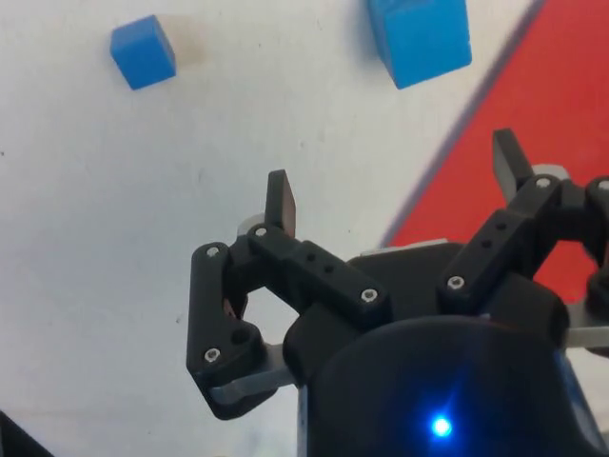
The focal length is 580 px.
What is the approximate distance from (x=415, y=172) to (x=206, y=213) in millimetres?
177

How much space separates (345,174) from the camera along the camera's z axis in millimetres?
471

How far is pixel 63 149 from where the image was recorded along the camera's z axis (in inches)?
16.51

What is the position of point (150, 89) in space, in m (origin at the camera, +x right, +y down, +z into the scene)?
(-0.106, -0.102, 0.397)

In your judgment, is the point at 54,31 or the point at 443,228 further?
the point at 443,228

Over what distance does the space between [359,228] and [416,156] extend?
84mm

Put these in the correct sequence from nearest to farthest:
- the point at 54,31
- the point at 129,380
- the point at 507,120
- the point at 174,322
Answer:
the point at 54,31 → the point at 507,120 → the point at 174,322 → the point at 129,380

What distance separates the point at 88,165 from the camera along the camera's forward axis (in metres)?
0.432

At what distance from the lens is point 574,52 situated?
42.0 cm

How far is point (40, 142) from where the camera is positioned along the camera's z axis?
16.27 inches

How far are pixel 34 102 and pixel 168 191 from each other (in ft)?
0.371

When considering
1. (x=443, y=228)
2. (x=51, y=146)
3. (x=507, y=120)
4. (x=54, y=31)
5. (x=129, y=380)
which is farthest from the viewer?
(x=129, y=380)

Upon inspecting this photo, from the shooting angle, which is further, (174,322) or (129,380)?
(129,380)

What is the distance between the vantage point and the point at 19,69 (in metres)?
0.376

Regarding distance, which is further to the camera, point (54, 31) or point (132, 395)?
point (132, 395)

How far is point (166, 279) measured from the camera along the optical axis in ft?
1.723

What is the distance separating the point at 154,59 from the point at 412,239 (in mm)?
280

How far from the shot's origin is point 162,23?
0.368 meters

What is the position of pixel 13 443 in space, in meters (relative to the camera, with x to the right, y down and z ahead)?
(-0.335, 0.234, 0.668)

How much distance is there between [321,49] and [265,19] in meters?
0.043

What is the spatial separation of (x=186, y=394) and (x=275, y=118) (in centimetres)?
37.0

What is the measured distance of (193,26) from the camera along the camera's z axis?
372 millimetres

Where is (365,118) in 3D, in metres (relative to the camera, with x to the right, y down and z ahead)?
(0.045, -0.091, 0.437)
